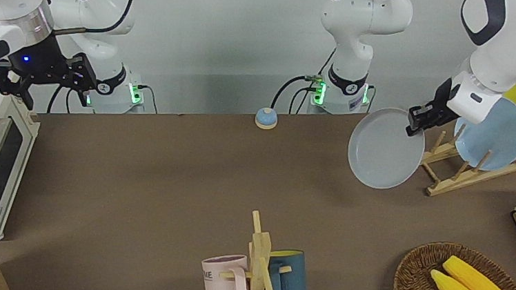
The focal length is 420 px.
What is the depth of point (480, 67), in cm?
71.0
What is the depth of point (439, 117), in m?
0.840
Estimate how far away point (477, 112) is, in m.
0.725
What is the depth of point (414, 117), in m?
0.844
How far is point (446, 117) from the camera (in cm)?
85.4
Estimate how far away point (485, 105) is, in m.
0.728
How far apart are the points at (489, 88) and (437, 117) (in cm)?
13.1
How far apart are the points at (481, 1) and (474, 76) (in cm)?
11.7
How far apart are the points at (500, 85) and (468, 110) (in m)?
0.062
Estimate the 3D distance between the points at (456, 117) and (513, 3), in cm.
21.6
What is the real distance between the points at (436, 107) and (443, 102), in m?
0.019
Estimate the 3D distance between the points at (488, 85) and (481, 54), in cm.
5.2
